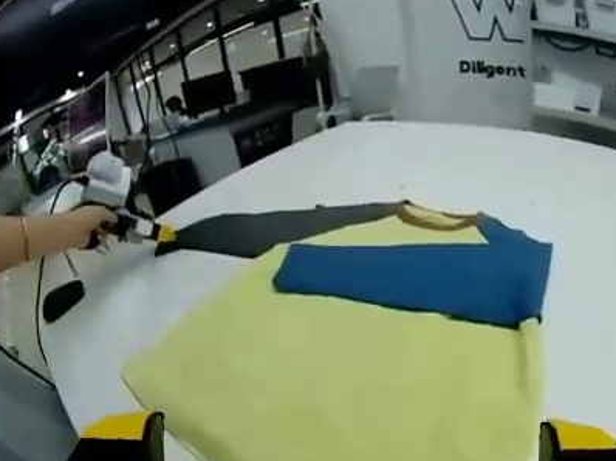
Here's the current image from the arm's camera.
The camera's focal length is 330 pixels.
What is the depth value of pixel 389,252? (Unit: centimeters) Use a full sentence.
Looking through the camera, pixel 389,252 is about 37.8 cm away.
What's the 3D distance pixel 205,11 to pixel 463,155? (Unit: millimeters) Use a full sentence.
Between pixel 205,11 and pixel 463,155, the distance is 4735 mm.
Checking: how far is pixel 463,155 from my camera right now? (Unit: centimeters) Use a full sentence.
The range from the camera to pixel 463,155 is 67.5 cm.
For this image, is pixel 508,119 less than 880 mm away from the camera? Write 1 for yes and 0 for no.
0
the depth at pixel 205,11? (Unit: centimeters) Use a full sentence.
Along the camera's viewing axis, pixel 205,11 is 378.9 cm out.
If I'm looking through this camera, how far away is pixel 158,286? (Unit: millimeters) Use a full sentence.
Pixel 158,286 appears at a camera distance of 430 mm.
